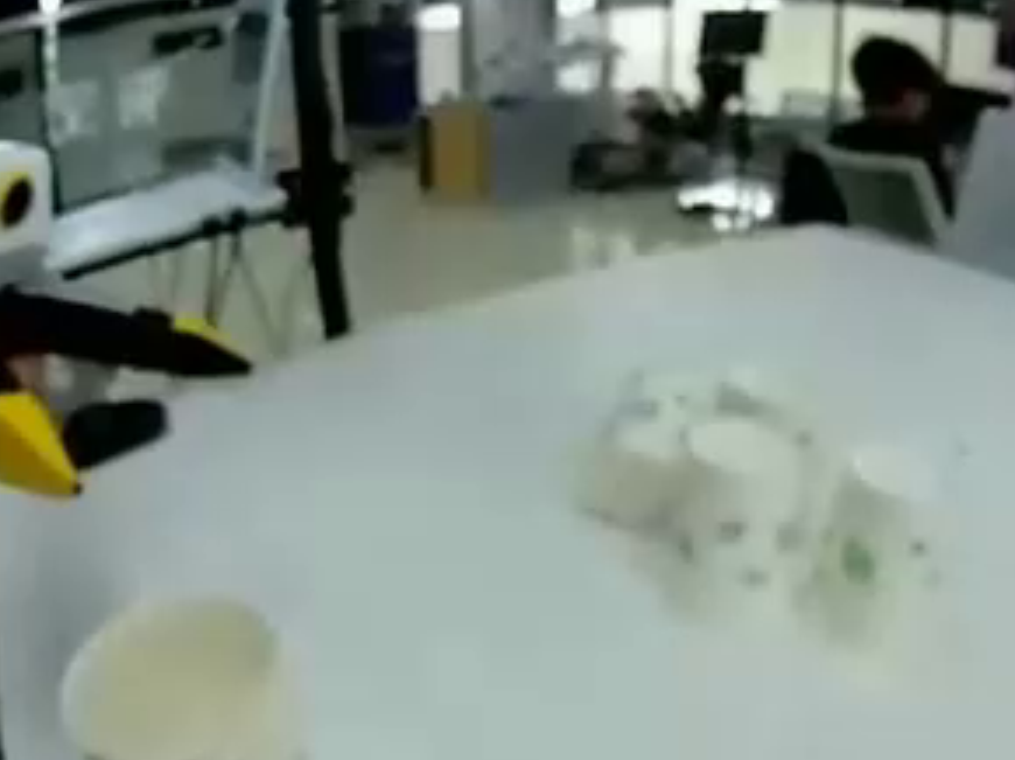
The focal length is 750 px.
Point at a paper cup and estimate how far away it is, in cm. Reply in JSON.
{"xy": [736, 551], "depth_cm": 32.0}
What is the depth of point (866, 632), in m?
0.326
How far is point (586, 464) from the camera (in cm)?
47.3
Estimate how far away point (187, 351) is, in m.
0.322
